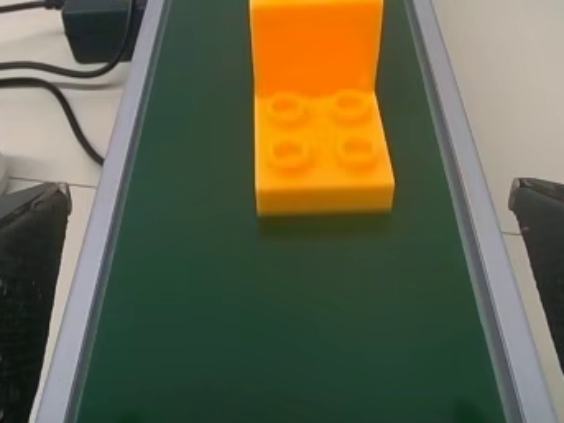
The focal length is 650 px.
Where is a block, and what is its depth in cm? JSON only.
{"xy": [318, 74], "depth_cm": 15.4}
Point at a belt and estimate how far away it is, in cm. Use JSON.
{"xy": [291, 404], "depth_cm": 11.5}
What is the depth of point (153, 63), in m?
0.197
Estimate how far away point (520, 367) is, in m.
0.119
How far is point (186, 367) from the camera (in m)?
0.122
